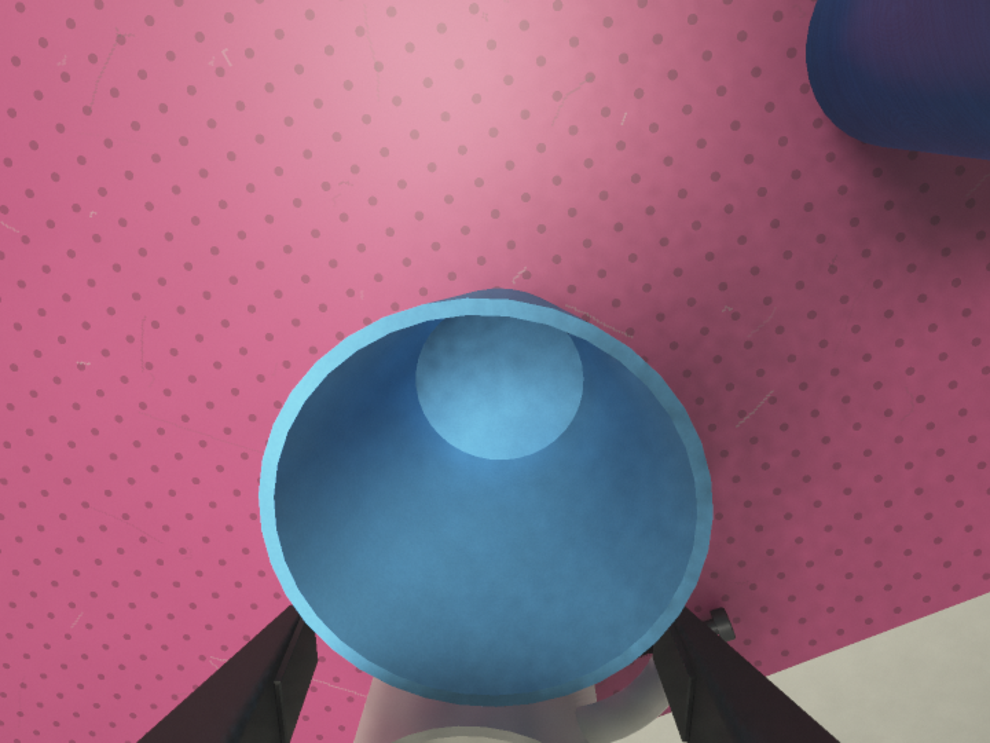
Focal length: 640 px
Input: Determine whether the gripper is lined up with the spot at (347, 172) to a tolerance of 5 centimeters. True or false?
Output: false
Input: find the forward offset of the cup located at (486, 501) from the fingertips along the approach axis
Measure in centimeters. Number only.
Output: 4.5
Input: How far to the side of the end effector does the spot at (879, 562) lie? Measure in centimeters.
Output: 14.2 to the right
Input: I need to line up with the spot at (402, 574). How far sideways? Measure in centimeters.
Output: 2.1 to the left
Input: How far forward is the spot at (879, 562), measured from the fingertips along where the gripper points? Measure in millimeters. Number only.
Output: 65
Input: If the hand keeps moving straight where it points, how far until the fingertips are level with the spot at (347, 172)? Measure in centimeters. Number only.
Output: 7.6
